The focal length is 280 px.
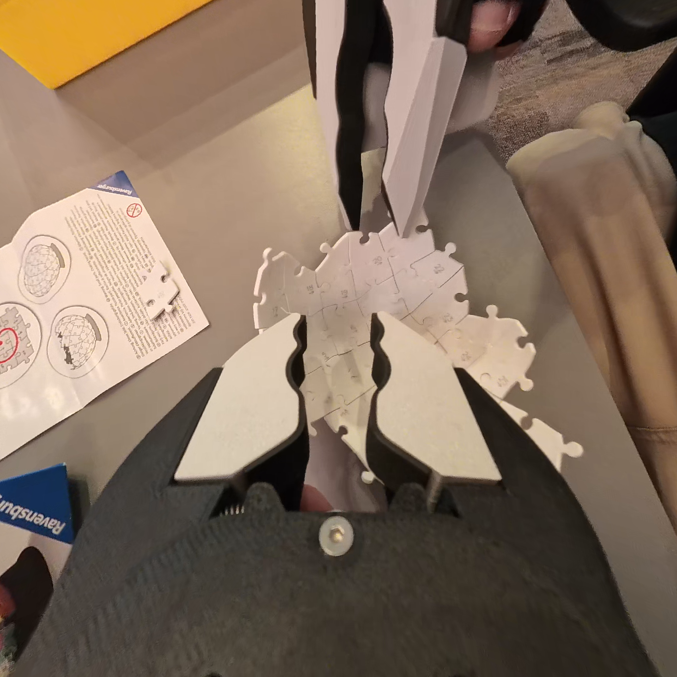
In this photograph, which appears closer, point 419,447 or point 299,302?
point 419,447

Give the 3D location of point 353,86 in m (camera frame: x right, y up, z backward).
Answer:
(0.007, 0.118, -0.133)

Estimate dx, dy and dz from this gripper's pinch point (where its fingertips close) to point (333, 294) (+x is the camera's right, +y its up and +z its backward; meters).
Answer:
(-0.003, 0.014, -0.014)

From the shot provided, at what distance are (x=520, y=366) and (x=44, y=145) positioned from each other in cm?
38.0

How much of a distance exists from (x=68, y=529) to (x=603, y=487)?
30.6 cm

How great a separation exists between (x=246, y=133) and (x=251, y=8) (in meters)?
0.115

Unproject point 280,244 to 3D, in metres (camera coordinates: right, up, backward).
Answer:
(-0.040, 0.066, -0.199)

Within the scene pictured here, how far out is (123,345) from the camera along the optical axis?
19.7 centimetres

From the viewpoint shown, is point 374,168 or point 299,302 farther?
point 374,168

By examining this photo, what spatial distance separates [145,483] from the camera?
6.0cm

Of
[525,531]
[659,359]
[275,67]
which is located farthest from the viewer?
[275,67]

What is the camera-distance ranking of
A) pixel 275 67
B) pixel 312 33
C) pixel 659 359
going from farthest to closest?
pixel 275 67
pixel 659 359
pixel 312 33

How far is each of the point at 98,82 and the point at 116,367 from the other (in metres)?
0.242

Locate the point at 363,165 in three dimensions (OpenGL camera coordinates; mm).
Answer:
(18, 123, -202)

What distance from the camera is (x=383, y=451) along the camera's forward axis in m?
0.069

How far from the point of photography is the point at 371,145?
15.3cm

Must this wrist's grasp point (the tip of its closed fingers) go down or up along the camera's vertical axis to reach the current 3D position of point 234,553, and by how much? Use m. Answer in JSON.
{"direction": "down", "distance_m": 0.046}

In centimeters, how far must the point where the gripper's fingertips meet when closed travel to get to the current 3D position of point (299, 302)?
2.3

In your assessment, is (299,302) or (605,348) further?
(605,348)

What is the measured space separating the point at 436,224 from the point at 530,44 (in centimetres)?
136.8

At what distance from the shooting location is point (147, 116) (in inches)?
8.93

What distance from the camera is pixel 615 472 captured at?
0.157m

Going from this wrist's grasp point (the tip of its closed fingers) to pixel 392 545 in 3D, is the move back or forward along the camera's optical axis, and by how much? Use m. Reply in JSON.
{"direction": "back", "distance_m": 0.095}

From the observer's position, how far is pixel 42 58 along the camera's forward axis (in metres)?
0.219

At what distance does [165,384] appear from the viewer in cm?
19.1

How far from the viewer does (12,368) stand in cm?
20.3

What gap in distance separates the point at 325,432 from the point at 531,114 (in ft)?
4.186
